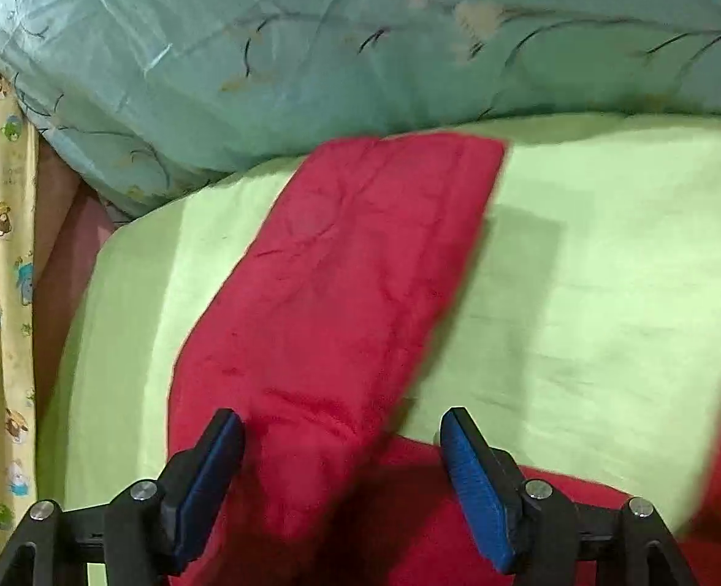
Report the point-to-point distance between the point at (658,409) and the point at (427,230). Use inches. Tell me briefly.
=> 4.4 inches
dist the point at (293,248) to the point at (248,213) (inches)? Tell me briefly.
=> Best guess: 4.4 inches.
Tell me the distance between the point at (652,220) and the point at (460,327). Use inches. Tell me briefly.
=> 4.1 inches
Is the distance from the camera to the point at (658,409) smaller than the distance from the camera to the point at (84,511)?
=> Nope
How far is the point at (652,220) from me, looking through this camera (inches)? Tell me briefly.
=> Close to 5.1 inches.
